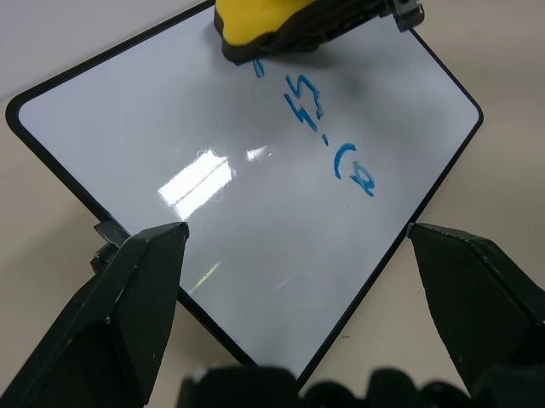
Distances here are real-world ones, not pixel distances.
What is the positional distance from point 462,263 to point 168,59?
16.8cm

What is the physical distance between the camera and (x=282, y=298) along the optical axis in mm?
164

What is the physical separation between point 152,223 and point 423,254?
0.112 m

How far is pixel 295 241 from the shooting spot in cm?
17.5

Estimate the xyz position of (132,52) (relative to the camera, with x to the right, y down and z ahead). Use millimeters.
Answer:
(-72, -80, 171)

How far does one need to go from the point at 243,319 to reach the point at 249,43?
0.473 feet

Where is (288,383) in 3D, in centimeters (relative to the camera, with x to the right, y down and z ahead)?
(0.2, 2.6, 5.0)

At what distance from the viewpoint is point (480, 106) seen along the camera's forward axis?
0.939 feet

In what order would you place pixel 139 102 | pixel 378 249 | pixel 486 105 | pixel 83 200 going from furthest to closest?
1. pixel 486 105
2. pixel 378 249
3. pixel 139 102
4. pixel 83 200

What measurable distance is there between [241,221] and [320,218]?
0.149 feet

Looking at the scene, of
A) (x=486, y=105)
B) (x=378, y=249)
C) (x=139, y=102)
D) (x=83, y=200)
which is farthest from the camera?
(x=486, y=105)

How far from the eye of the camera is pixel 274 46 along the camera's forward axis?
188 mm

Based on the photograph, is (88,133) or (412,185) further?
(412,185)

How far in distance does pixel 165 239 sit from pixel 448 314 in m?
0.074

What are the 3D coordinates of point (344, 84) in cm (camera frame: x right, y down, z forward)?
(4.8, -8.2, 22.0)

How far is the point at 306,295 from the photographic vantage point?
6.67 inches

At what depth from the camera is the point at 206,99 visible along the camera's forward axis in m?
0.179

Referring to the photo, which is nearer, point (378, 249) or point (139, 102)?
point (139, 102)

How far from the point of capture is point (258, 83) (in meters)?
0.194

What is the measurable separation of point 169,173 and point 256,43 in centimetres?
8.8

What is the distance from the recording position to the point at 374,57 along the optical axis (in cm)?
24.0

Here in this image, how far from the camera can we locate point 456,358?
0.259 ft
